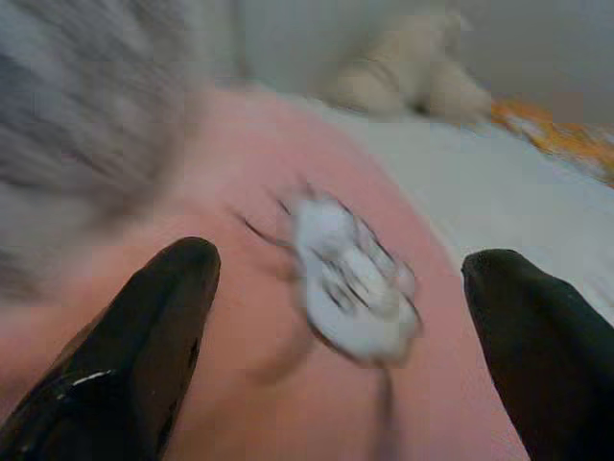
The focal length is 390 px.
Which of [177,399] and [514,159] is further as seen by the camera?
[514,159]

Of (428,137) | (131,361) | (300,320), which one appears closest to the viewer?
(131,361)

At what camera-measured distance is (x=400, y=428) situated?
0.134m

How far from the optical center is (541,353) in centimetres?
7.0

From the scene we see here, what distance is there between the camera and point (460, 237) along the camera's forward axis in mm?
542

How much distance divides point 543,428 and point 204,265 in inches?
2.98

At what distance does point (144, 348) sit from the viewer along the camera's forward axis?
6.2 centimetres

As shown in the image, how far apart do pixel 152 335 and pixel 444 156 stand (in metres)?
0.909

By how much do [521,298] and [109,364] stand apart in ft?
0.246

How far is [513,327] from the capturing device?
0.259 feet

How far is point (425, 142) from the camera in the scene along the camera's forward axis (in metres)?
0.908

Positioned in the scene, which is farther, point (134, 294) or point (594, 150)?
point (594, 150)

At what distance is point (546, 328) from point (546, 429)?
0.057 feet

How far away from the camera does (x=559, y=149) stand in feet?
3.171

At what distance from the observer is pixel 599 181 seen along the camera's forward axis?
2.978 ft

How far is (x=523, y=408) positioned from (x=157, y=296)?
7.2 centimetres

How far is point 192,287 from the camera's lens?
0.083 meters

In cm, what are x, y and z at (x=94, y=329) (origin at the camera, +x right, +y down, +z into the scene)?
(-3.5, 1.6, 6.3)

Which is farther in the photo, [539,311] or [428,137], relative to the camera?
[428,137]

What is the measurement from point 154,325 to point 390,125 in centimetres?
92.0

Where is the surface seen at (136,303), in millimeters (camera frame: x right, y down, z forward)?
(-30, 12, 68)

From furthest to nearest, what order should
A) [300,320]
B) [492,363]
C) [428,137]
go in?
[428,137], [300,320], [492,363]

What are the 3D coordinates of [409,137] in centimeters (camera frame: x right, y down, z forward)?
(23.2, -21.9, 90.7)
